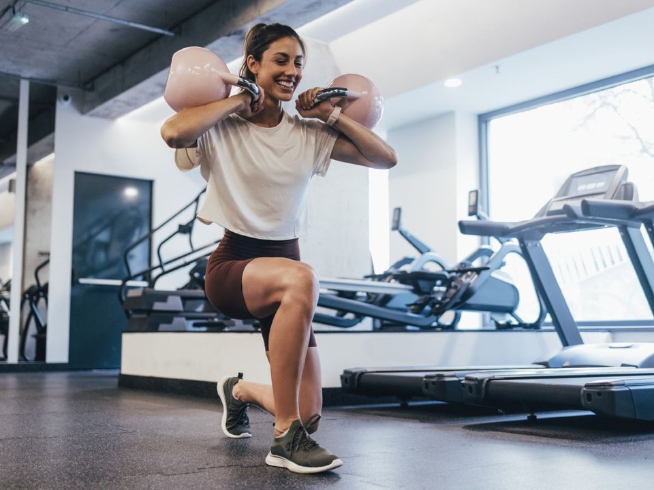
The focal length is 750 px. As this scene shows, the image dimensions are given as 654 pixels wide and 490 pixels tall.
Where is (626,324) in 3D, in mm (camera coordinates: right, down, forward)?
(2675, 709, 6796)

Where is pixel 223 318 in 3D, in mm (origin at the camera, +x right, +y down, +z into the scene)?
(-819, 581, 5969)

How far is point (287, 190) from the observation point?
2.09 m

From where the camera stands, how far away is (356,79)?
7.25 feet

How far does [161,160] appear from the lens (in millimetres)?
8922

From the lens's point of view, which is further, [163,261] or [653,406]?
[163,261]

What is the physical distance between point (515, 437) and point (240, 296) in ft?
4.14

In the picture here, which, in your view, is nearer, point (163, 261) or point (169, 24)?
point (169, 24)

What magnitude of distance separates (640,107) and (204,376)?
465 centimetres

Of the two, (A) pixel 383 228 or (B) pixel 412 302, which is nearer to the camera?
(B) pixel 412 302

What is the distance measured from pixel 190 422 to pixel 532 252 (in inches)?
87.3

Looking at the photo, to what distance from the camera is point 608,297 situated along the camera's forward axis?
7.01 metres

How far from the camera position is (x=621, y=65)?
657 cm

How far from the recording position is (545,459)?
2185 millimetres

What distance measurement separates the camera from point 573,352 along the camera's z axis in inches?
166

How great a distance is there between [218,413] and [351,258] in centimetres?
256

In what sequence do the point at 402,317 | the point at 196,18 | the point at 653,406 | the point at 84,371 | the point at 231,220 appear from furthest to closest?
the point at 84,371, the point at 196,18, the point at 402,317, the point at 653,406, the point at 231,220

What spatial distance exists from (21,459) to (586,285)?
20.0 feet

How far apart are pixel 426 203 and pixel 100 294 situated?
12.2 feet

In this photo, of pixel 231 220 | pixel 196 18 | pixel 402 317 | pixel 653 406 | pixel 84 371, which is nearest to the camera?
pixel 231 220

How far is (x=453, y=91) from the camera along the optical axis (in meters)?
7.24

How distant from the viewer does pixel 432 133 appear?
811 centimetres

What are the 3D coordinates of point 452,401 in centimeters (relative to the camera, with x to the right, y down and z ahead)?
(54, 68, 326)
